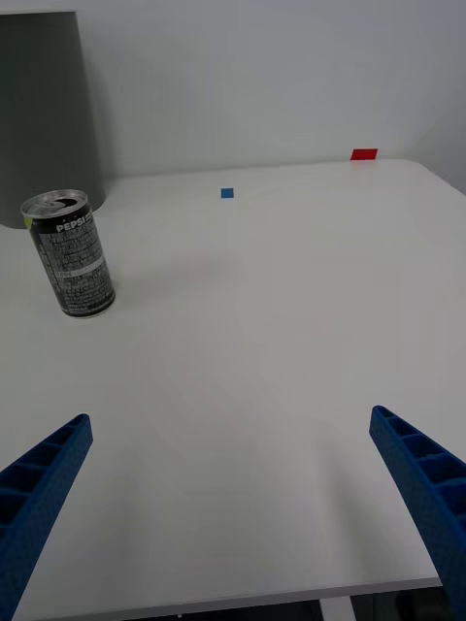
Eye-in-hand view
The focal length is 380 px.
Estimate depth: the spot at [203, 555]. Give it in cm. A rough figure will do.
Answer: Estimated at 19 cm.
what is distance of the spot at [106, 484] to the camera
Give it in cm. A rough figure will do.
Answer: 23 cm from the camera.
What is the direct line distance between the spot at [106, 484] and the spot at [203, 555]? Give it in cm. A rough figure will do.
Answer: Around 7 cm, point to point.
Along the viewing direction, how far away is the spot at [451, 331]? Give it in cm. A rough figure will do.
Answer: The camera is 32 cm from the spot at [451, 331].
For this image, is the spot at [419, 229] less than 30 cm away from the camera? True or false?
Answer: False
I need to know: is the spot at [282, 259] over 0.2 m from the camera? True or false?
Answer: True
